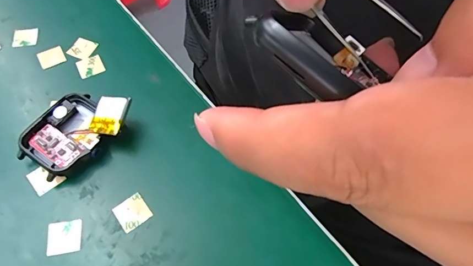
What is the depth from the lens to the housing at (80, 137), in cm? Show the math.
Opposite edges: (46, 170), (130, 98)
Actual span across the line of sight ~ 6.0 cm
Span in the image = sqrt((130 - 46)**2 + (170 - 98)**2) = 111 px
Focal length ~ 380 px
Depth = focal length * actual span / span in the image = 380 * 6.0 / 111 = 20.5 cm
